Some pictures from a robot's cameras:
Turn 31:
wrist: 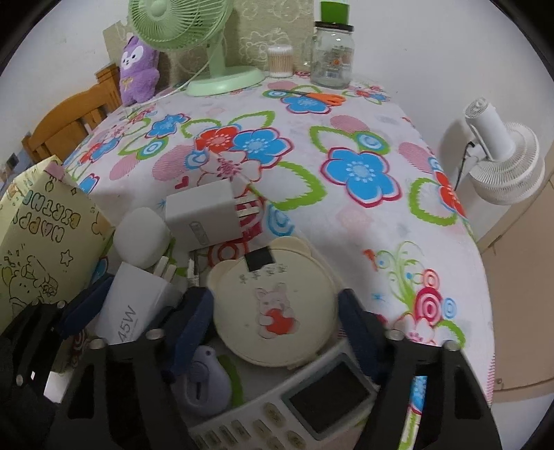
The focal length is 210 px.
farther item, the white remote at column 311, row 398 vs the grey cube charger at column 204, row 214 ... the grey cube charger
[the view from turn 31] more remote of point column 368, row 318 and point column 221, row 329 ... point column 221, row 329
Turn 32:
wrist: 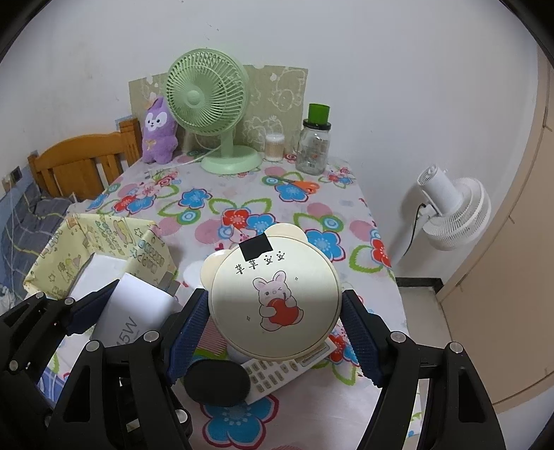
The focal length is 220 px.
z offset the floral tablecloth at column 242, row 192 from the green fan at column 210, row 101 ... 9.5 centimetres
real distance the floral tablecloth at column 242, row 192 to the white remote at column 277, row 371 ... 37.1 centimetres
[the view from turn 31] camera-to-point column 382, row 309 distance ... 12.0 centimetres
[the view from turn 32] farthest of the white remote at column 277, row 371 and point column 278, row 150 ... point column 278, row 150
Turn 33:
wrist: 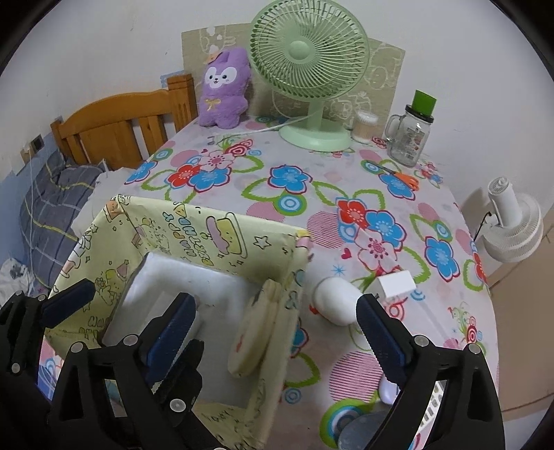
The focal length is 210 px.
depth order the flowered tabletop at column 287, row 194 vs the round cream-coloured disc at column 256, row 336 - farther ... the flowered tabletop
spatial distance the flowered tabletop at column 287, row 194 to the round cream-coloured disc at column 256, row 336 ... 23.5 centimetres
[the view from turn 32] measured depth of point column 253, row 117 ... 60.9 centimetres
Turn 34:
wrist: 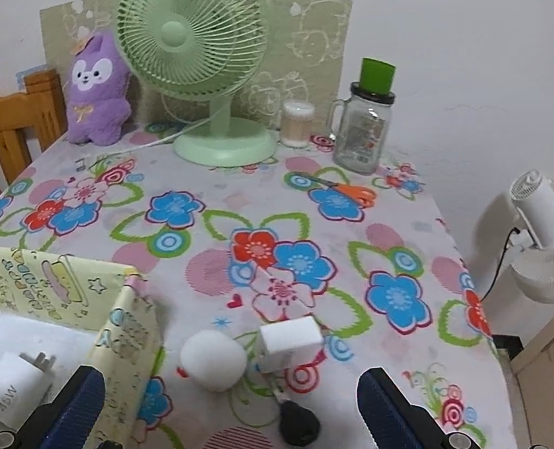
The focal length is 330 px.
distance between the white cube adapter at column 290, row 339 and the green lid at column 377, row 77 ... 39.8 centimetres
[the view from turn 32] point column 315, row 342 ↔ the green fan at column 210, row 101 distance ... 45.3 centimetres
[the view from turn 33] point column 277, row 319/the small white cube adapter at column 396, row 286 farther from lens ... the small white cube adapter at column 396, row 286
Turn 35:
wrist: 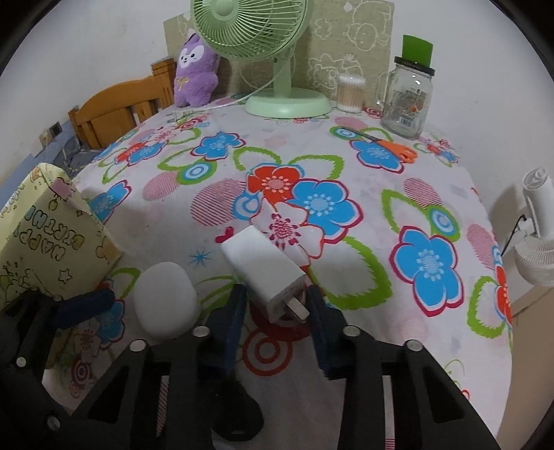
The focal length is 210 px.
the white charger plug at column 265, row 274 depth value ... 10.7 centimetres
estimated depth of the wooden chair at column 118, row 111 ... 56.5 centimetres
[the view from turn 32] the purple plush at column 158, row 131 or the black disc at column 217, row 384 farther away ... the purple plush
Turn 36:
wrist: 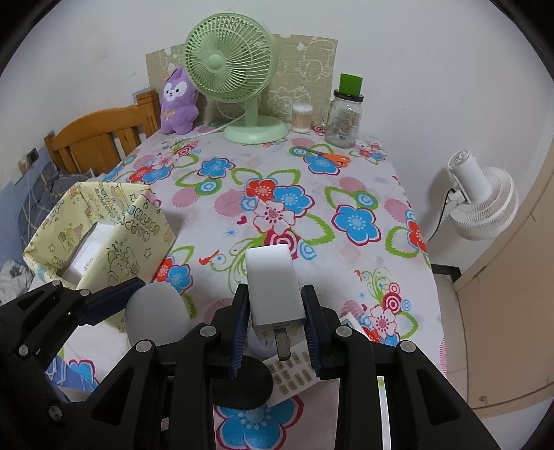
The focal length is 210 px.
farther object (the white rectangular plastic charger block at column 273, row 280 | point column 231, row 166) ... point column 231, row 166
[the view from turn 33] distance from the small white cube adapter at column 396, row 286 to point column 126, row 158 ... 96.8 centimetres
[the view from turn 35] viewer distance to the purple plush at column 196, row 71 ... 35.3 centimetres
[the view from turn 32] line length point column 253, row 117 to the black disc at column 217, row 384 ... 65.6 centimetres
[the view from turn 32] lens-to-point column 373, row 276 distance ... 32.1 centimetres
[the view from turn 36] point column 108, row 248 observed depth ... 15.7 centimetres
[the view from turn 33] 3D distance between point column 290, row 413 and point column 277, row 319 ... 11.4 centimetres
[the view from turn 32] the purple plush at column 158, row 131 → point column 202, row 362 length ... 61.2 centimetres
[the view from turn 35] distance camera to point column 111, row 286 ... 14.0 centimetres
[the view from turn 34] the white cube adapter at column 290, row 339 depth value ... 23.9 centimetres
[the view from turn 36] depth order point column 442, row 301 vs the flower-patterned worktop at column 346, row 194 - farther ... point column 442, row 301
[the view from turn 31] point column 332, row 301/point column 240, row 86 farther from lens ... point column 240, row 86
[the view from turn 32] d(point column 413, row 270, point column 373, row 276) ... 97.6 centimetres
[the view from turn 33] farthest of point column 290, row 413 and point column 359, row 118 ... point column 359, row 118
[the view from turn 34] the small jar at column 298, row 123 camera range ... 56.0 centimetres
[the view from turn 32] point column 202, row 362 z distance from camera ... 19.0 centimetres
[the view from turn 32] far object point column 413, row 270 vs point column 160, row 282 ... point column 413, row 270
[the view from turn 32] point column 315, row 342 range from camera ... 9.8 centimetres
